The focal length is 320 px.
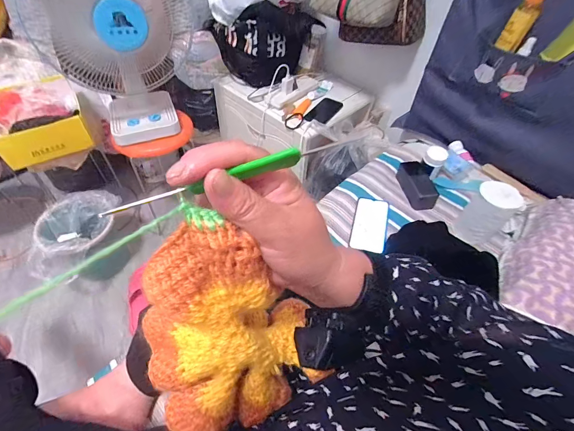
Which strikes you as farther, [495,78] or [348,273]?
[495,78]

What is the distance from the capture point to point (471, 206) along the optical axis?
738 millimetres

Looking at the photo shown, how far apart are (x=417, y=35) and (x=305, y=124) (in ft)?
1.540

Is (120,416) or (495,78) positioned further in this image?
(495,78)

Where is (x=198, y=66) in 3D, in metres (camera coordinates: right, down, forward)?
(-0.383, -0.641, 1.337)

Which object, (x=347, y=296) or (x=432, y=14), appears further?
(x=432, y=14)

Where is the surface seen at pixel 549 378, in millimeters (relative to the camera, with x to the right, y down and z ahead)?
(159, 99, 197)

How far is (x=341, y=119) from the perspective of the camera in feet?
3.723

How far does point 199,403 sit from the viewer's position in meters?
0.275

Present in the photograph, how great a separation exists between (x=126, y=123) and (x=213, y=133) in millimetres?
475

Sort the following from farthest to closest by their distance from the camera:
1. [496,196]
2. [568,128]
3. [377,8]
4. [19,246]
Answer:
[19,246] → [377,8] → [568,128] → [496,196]

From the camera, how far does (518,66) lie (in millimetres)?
772

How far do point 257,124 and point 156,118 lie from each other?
36.6cm

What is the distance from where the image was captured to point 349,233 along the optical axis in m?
0.739

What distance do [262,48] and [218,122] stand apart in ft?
1.346

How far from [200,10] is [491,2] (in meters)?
1.036

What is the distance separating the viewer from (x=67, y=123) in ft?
3.241

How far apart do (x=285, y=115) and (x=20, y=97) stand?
94.3cm

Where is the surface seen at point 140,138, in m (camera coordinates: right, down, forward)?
(-0.510, -0.270, 1.083)

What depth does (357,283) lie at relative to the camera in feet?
0.793

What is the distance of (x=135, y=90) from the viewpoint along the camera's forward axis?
115.8 centimetres

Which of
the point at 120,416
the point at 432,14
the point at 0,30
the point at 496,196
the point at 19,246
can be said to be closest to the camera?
the point at 120,416

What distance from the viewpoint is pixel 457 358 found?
0.753ft
